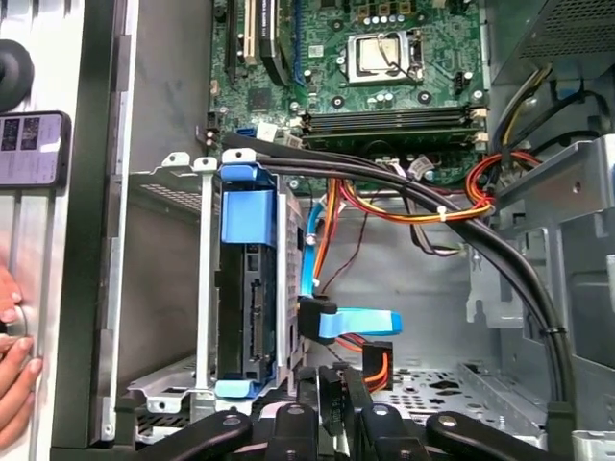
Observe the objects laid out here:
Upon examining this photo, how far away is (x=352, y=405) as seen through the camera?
0.381 feet

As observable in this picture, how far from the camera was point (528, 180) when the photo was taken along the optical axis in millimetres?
230

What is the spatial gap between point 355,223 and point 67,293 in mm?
227

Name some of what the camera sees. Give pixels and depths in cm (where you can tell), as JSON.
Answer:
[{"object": "loose blue cable plug", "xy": [351, 322]}, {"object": "disk", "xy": [252, 289], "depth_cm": 18.9}]

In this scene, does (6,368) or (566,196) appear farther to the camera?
(6,368)

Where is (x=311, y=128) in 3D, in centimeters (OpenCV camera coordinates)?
(0.3, -9.3, 33.0)

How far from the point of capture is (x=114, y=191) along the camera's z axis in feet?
0.621

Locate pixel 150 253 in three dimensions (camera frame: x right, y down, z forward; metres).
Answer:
(-0.105, 0.012, 0.253)

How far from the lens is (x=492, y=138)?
31.0 cm

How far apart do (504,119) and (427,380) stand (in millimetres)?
215

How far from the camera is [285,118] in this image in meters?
0.341

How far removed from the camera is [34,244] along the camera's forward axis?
15.03 inches

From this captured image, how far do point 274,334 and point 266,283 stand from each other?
0.094 ft

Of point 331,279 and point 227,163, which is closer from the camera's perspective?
point 227,163

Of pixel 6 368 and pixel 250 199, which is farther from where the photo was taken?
pixel 6 368

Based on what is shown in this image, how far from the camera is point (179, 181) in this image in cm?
22.2

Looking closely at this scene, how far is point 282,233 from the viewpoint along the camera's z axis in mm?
197

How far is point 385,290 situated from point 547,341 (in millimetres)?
152
